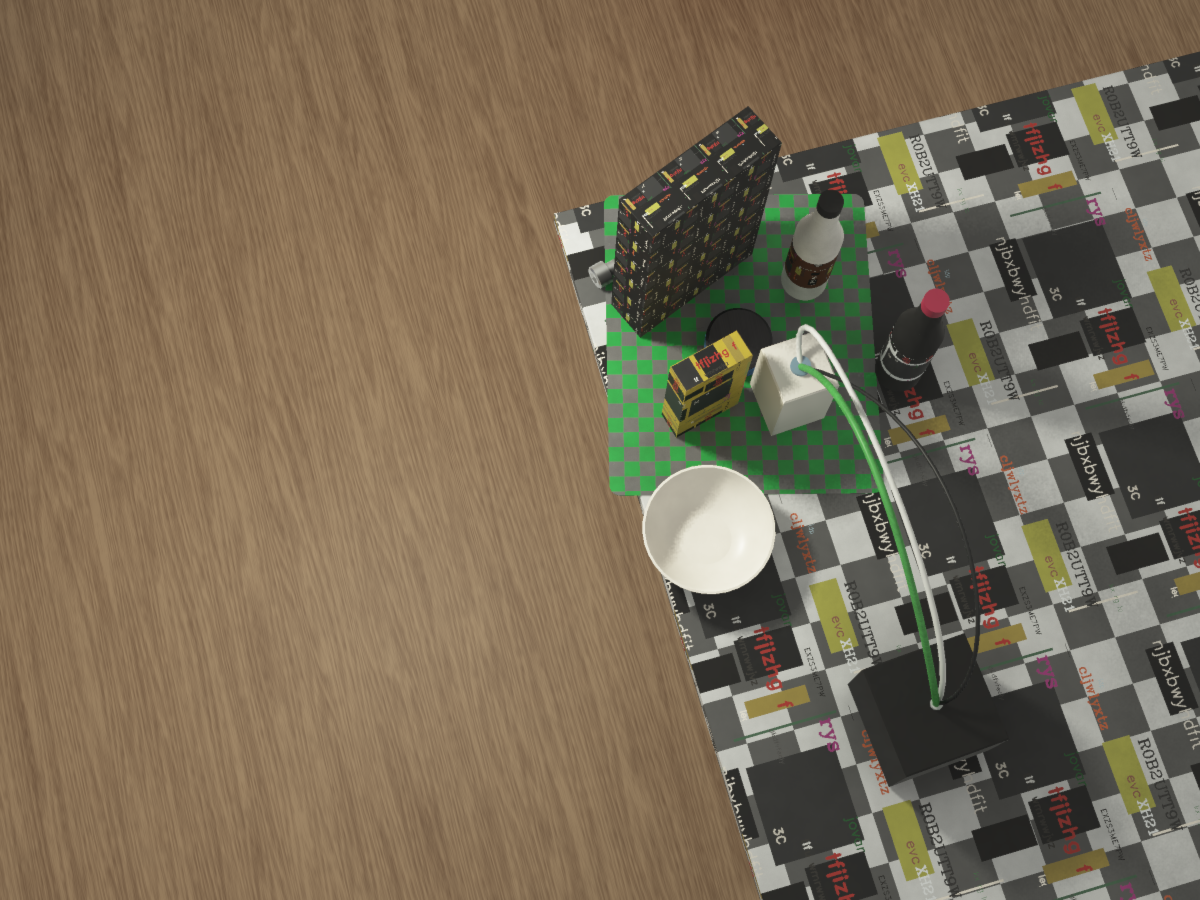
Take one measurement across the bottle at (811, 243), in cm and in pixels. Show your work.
Actual size ≈ 5.8 cm
Edges: (793, 237), (838, 252)
Size in pixels = sqrt((838 - 793)^2 + (252 - 237)^2) = 47 px
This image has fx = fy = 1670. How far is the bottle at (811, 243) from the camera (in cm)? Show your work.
Distance from the camera = focal length * actual size / size in pixels = 1670 * 5.8 / 47 = 206.1 cm
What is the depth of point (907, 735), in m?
1.891
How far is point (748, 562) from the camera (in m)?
2.039
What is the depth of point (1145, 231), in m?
2.206
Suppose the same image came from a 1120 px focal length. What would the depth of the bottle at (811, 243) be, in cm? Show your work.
Distance from the camera = focal length * actual size / size in pixels = 1120 * 5.8 / 47 = 138.2 cm
